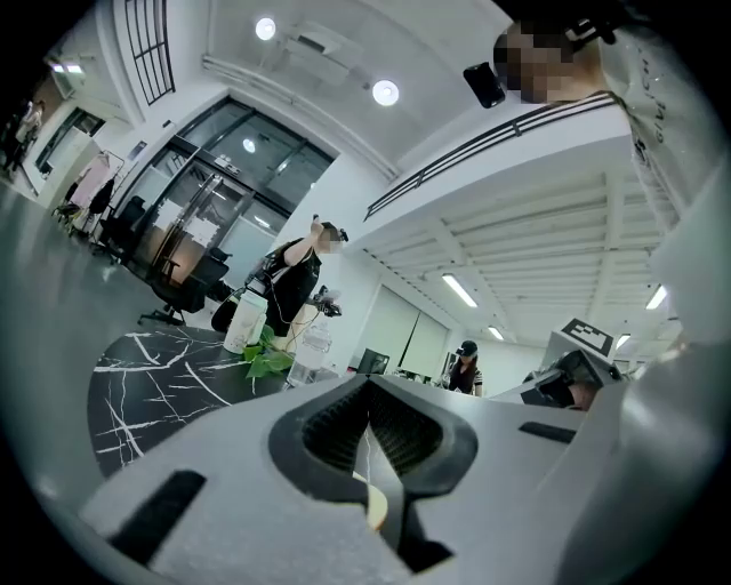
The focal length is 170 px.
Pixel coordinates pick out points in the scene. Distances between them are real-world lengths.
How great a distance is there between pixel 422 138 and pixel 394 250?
247.2 centimetres

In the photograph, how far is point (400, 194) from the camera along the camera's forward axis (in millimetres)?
2721

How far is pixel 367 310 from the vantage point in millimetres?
3674

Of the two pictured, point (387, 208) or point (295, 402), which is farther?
point (387, 208)

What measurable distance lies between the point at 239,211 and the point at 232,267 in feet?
3.54

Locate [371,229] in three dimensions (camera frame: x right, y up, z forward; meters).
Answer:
(0.089, 1.014, 2.670)

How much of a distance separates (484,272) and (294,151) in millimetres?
4625

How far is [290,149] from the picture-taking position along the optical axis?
3.02m

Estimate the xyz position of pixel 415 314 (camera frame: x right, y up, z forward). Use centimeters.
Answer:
(131.0, -60.7, 449.6)

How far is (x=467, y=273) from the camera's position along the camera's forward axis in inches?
108.36

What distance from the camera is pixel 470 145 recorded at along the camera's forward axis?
5.508ft

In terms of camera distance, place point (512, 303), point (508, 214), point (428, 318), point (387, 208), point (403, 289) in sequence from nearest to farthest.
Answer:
point (508, 214), point (387, 208), point (512, 303), point (403, 289), point (428, 318)

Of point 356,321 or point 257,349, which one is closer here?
point 257,349

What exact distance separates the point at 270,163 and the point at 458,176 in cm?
359.2

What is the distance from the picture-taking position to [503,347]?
4526 millimetres

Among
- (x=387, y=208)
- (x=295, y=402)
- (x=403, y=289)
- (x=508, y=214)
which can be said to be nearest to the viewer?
(x=295, y=402)

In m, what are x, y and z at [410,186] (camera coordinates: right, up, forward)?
(0.736, 1.751, 2.557)

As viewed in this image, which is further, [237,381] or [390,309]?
[390,309]

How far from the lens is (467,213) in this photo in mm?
1771

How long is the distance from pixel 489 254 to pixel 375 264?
228.6 centimetres

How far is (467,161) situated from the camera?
1.35 metres

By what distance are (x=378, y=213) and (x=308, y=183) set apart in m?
1.82

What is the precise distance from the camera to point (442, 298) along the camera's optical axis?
422.0 cm
